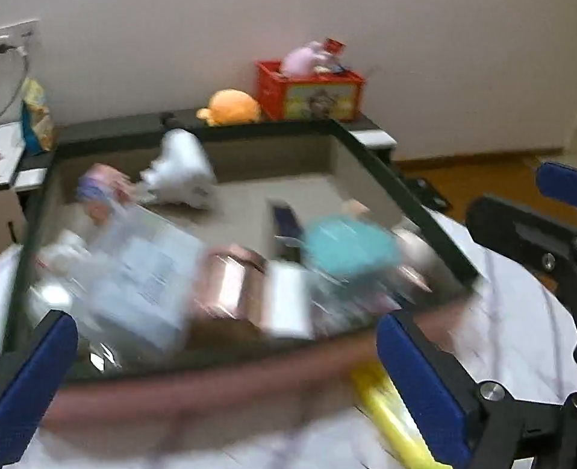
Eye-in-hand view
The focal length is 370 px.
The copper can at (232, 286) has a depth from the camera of 0.202 metres.
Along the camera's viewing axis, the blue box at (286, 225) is 0.281 metres out.
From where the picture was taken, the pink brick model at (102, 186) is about 0.244 metres away.
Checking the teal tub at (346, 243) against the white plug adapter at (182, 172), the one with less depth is the teal tub.
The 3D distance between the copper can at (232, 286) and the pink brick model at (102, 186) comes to 0.129 metres.
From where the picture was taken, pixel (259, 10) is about 1.070 metres away.
